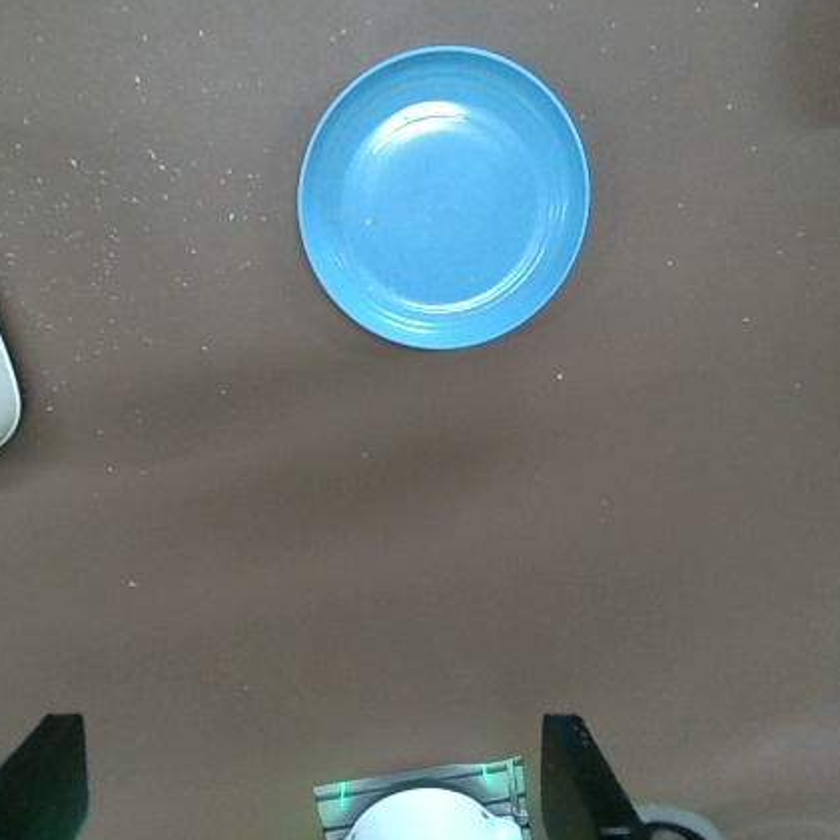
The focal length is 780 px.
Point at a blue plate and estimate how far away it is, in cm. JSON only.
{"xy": [445, 170], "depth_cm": 53.2}
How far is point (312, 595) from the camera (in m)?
0.647
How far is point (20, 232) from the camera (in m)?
0.537
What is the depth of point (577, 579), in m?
0.654
